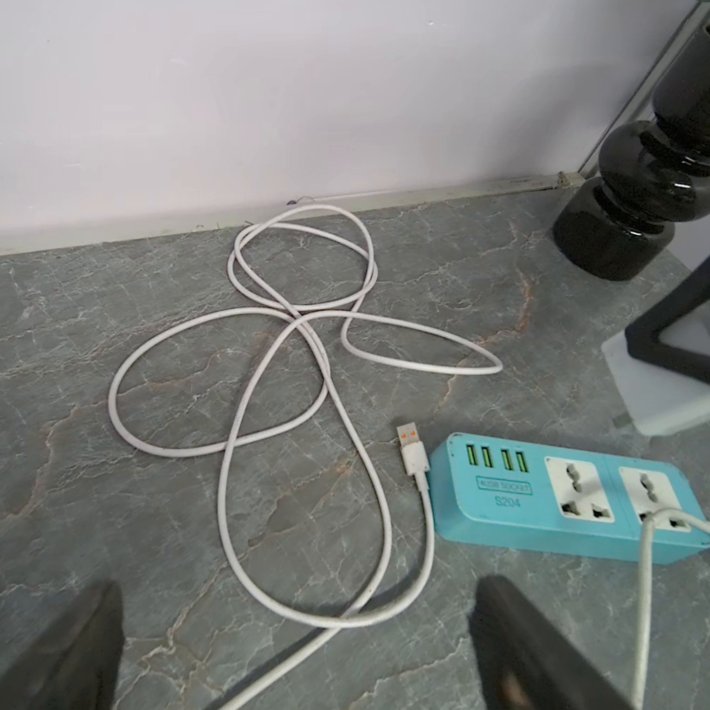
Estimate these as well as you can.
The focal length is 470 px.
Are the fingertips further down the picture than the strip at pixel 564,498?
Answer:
Yes.
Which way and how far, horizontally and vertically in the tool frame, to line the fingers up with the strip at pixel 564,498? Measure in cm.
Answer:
Right by 15.8 cm / down by 11.1 cm.
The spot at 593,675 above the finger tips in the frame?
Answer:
No.
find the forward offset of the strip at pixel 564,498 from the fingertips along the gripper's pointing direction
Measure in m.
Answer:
Approx. 0.138 m.
